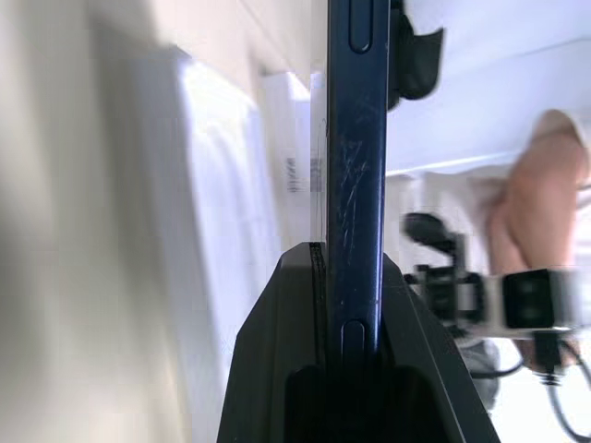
less depth (the spot at pixel (182, 410) vs the spot at pixel (359, 36))	the spot at pixel (359, 36)
the spot at pixel (426, 241) or the spot at pixel (250, 357) farther away	the spot at pixel (426, 241)
the spot at pixel (337, 352) depth	6.2 centimetres
straight-line distance the spot at pixel (426, 241) to the spot at pixel (250, 357)	24.2 centimetres
